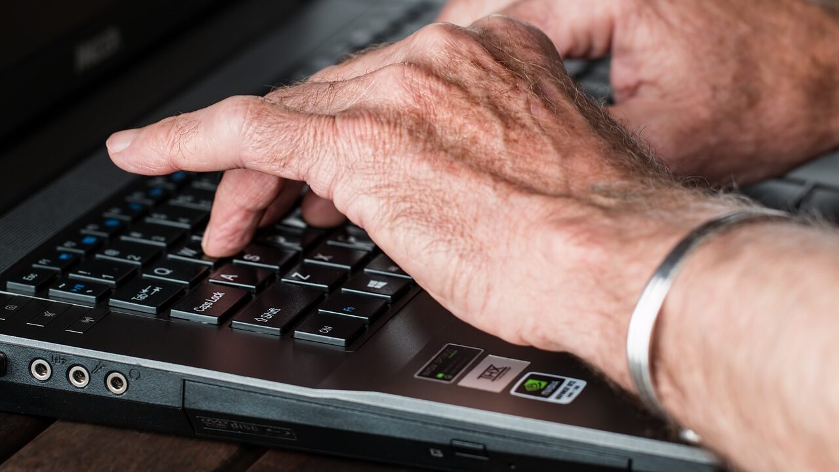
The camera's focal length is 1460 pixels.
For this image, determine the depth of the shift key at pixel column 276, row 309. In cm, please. 43.6 centimeters.
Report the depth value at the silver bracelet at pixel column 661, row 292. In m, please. 0.375 meters.
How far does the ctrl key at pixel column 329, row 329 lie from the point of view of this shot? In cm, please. 42.5 centimeters.
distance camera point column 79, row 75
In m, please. 0.587 meters.
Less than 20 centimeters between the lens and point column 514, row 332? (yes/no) No.
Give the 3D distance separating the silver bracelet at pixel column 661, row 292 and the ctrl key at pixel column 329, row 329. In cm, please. 10.2 centimeters.
